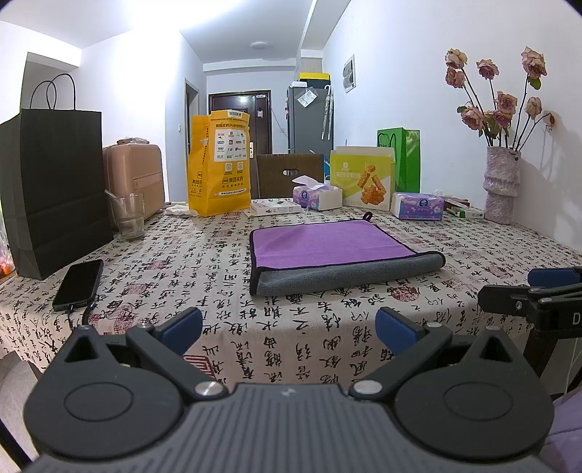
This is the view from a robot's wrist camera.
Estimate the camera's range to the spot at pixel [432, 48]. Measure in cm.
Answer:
That's 98.5 centimetres.
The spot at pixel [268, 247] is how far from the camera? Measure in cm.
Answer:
That's 50.1 centimetres.
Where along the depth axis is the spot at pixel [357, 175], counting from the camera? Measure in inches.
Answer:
Approximately 32.4 inches.
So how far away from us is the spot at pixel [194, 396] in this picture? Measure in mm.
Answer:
Maybe 55 millimetres.
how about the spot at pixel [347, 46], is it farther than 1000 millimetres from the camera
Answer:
yep
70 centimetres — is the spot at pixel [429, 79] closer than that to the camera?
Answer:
nope
